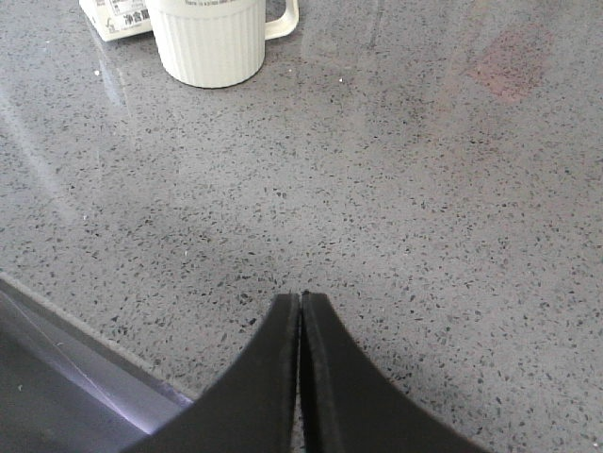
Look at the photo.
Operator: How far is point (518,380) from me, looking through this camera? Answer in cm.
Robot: 21.7cm
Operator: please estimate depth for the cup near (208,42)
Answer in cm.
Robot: 30.4cm
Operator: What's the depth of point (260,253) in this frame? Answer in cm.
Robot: 25.2cm
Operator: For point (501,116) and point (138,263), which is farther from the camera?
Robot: Point (501,116)
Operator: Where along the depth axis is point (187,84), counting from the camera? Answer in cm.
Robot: 33.0cm
